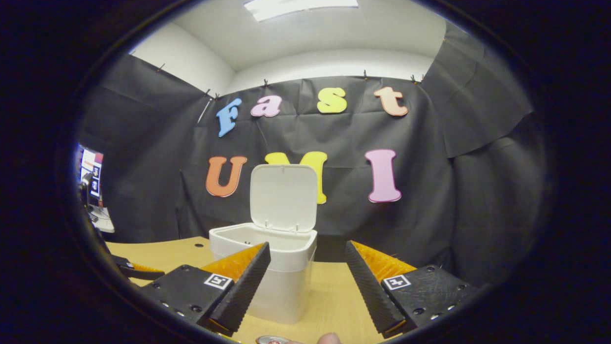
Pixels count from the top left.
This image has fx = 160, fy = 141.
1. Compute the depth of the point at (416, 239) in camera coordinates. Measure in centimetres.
58.3 centimetres
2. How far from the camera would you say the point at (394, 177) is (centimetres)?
67.4 centimetres
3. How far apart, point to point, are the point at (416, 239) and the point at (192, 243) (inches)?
50.9 inches
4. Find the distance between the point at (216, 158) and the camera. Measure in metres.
0.963 metres
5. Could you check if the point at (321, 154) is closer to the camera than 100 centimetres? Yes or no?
yes
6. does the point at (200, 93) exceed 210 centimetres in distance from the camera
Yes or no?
no
